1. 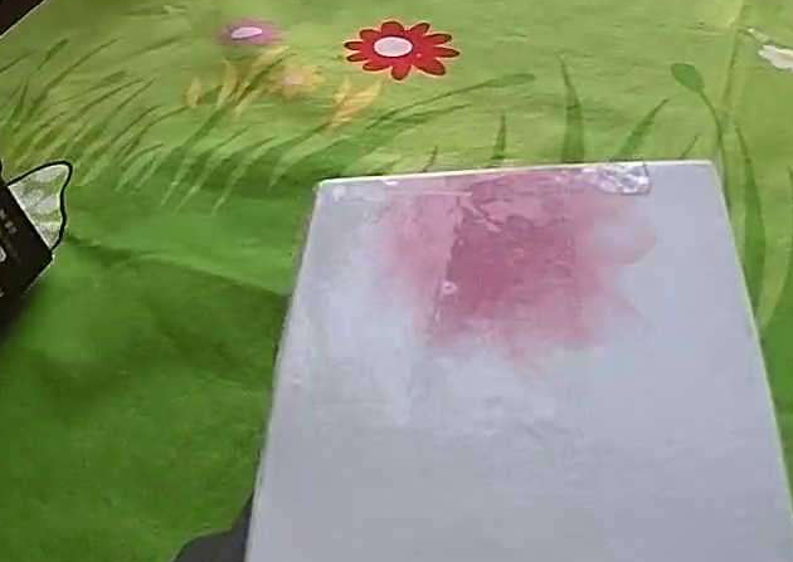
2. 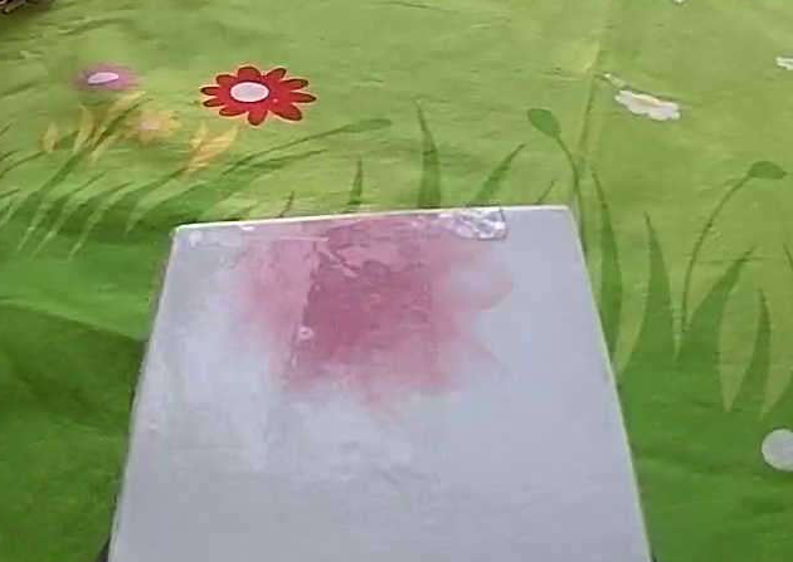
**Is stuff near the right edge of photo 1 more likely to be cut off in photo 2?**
no

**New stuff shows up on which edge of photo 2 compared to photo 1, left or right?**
right

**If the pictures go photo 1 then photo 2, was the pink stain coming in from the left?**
no

